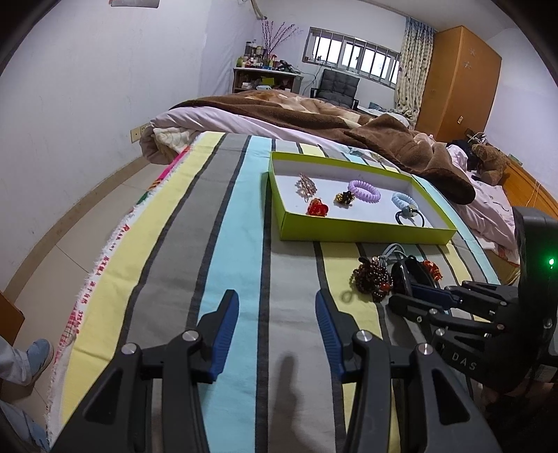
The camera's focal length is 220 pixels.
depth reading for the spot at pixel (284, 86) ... 205.0 cm
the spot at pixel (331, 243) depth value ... 22.1 cm
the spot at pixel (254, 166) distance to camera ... 31.6 cm
